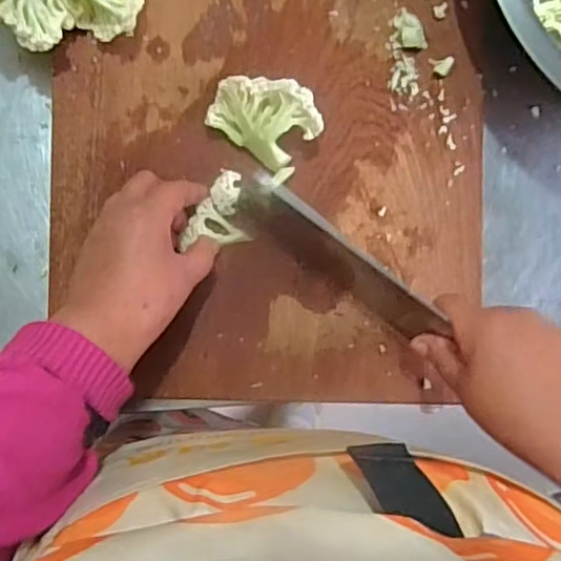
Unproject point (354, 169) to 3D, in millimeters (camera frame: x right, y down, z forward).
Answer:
(54, -84, 517)

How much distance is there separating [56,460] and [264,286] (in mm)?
219

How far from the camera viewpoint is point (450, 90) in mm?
522

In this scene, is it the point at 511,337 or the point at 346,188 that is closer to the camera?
the point at 511,337

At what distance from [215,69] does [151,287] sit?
19.5 centimetres

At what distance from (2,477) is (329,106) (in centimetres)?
35.3

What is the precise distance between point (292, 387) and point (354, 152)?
0.601 feet

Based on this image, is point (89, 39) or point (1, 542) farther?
point (89, 39)

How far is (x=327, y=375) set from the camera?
50.9 cm

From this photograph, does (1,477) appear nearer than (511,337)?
Yes

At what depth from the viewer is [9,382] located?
13.26 inches

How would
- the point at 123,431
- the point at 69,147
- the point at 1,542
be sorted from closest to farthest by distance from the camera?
the point at 1,542 < the point at 69,147 < the point at 123,431

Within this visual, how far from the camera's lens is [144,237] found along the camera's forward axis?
1.362 ft

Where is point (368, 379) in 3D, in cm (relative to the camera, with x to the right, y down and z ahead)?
(6.4, 7.4, 51.1)

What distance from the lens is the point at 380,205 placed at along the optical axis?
0.518 meters

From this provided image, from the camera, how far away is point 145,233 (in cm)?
41.6

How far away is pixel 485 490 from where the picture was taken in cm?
33.4

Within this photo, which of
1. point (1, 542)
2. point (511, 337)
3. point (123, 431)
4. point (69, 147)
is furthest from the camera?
point (123, 431)

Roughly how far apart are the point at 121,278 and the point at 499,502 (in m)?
0.238

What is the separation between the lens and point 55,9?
0.469 metres

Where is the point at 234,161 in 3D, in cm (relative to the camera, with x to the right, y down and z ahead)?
(-3.5, -9.0, 50.4)

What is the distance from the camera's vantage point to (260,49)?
0.514 meters

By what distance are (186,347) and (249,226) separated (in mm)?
103
